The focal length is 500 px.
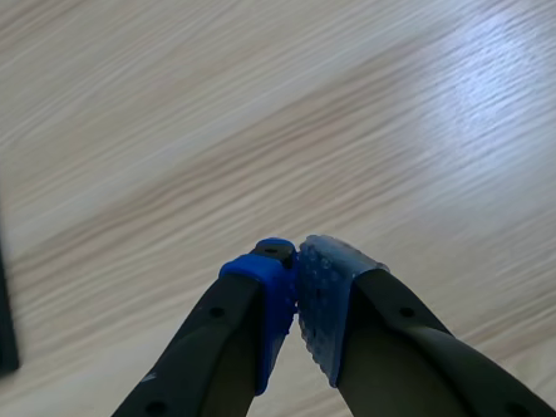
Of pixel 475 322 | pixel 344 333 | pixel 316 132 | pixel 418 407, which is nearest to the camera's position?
pixel 418 407

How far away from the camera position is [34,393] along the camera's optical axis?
25.8cm

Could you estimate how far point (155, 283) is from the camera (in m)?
0.26

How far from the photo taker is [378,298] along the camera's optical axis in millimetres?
93

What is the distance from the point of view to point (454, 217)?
0.23 m

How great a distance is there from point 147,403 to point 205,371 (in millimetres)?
10

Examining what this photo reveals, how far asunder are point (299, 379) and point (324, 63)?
0.559ft

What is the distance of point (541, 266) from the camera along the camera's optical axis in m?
0.22

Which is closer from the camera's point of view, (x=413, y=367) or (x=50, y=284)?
(x=413, y=367)

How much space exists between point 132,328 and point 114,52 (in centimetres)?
18.1

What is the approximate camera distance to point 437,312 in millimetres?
223

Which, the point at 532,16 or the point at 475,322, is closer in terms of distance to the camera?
the point at 475,322

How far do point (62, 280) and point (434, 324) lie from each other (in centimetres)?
24.5

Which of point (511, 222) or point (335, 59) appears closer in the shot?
point (511, 222)

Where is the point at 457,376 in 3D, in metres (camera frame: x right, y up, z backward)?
(0.026, -0.025, -0.071)

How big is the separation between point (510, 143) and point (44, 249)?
0.852 ft

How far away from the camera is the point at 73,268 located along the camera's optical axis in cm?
27.8

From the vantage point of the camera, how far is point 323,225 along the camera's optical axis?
0.819 ft

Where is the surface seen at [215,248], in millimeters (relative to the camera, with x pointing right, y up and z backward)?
(-33, -21, -260)

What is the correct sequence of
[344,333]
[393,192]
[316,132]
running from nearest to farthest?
[344,333]
[393,192]
[316,132]

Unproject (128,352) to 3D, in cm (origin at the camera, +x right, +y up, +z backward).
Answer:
(-7.9, -7.6, -25.3)

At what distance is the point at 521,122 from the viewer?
242 mm

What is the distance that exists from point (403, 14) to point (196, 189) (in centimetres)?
14.9
